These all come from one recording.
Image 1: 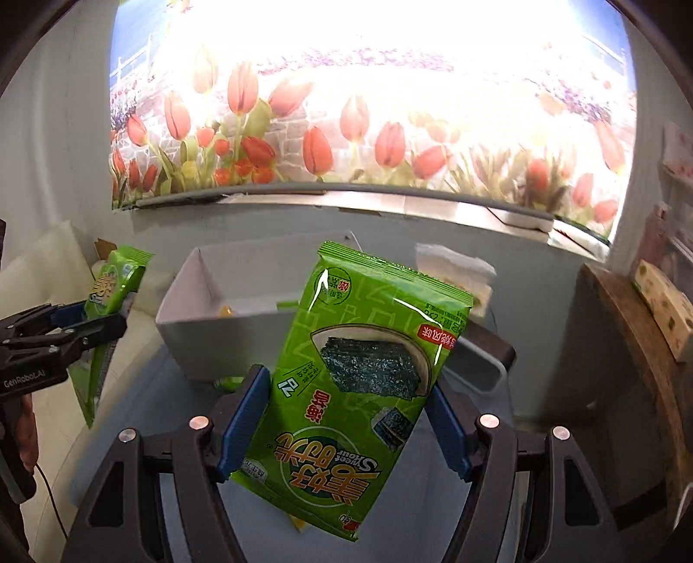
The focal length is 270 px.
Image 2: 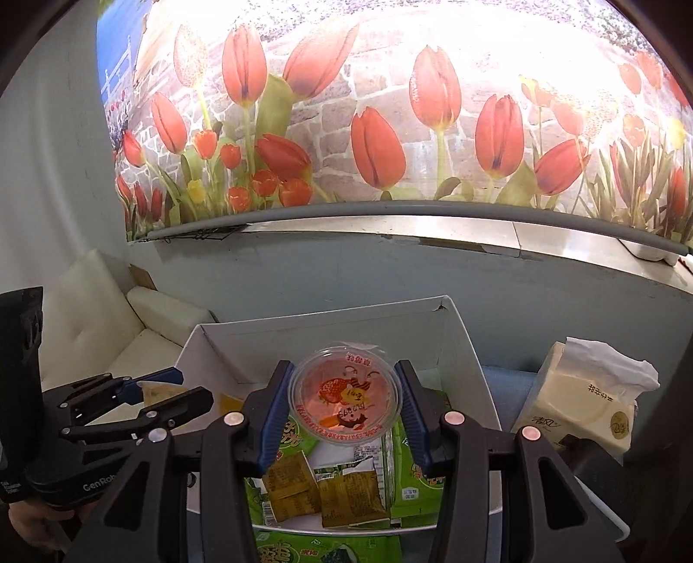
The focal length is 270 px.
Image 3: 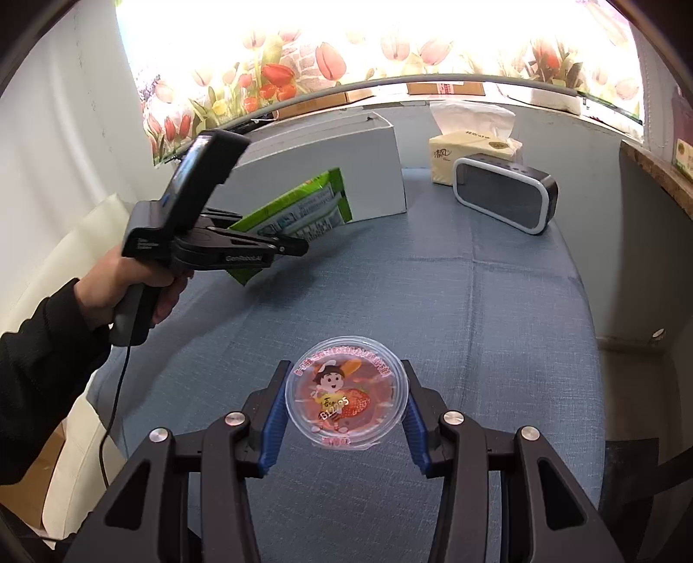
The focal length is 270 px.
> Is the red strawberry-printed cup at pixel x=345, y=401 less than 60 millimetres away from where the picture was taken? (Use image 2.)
no
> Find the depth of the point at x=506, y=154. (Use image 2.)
219 millimetres
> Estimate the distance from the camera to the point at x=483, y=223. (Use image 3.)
283 millimetres
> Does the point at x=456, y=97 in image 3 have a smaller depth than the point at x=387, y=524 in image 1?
no
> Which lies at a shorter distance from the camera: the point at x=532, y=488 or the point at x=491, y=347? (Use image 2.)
the point at x=532, y=488
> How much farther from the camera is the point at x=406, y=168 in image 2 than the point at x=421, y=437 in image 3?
203 millimetres
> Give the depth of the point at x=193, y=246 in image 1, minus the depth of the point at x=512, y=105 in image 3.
379 millimetres
